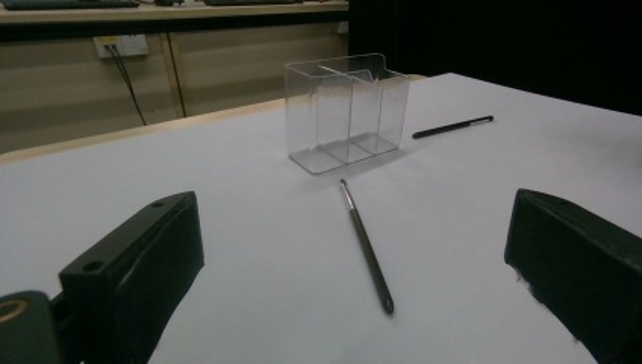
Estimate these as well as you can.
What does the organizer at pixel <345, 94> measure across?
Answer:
From the image, the width of the organizer at pixel <345, 94> is estimated at 13.2 centimetres.
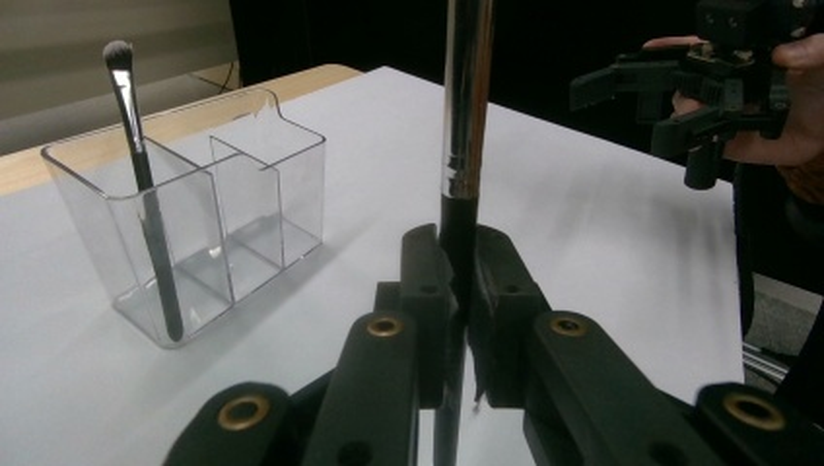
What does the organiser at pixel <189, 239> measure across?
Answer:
From the image, the width of the organiser at pixel <189, 239> is estimated at 13.6 centimetres.
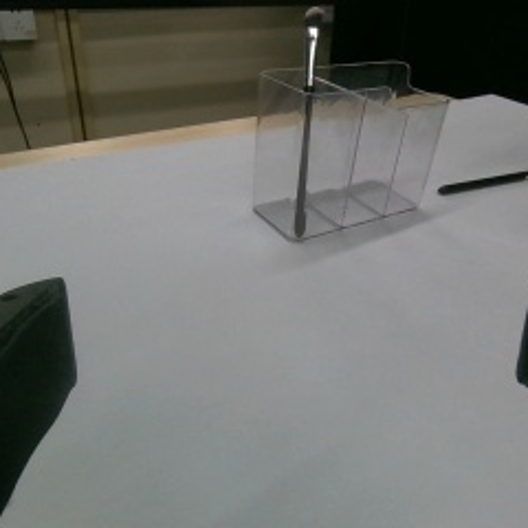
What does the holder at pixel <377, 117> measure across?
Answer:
From the image, the width of the holder at pixel <377, 117> is estimated at 13.2 centimetres.
